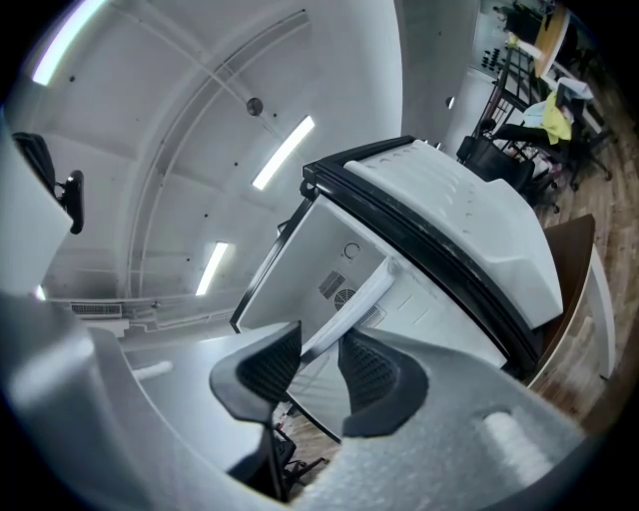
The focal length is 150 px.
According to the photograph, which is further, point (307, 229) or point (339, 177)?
point (307, 229)

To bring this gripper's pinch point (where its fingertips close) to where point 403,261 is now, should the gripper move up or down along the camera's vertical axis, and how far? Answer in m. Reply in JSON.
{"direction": "up", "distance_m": 0.037}

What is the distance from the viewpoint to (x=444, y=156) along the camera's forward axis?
0.276 meters

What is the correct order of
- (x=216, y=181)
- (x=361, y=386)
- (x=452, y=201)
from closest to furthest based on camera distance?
(x=361, y=386), (x=452, y=201), (x=216, y=181)

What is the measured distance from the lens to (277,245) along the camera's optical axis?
0.272 m

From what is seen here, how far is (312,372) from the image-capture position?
1.086 ft

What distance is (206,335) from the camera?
8.598 feet

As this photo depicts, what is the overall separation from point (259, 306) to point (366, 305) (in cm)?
31.7

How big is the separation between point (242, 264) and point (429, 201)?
14.320ft

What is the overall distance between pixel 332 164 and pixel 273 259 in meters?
0.193

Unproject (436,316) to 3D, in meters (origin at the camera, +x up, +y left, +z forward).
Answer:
(-0.166, -0.289, 0.298)

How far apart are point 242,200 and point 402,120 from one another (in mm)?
3217

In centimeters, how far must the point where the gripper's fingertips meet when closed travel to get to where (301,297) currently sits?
38.2

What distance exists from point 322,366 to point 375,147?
1.816ft

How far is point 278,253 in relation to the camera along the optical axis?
0.887 feet

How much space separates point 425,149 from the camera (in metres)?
0.296

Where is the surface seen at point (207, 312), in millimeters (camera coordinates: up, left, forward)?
(-1404, 2504, 2749)

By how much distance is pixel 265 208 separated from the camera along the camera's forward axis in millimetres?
3199

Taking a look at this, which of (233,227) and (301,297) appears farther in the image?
(233,227)

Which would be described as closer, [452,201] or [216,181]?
[452,201]

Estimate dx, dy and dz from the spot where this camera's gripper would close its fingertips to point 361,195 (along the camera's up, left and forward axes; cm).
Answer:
(11.8, -5.7, 6.1)

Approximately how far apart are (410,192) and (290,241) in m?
0.209

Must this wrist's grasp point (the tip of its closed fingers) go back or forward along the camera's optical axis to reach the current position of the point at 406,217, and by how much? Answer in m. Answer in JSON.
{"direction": "forward", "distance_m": 0.038}

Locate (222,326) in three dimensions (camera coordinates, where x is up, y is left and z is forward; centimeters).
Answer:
(-188.9, 239.1, 307.6)

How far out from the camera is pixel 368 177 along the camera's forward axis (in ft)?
0.568

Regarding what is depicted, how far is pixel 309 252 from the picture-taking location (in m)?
0.327

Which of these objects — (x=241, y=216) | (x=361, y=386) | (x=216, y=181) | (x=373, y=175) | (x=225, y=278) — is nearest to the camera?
(x=361, y=386)
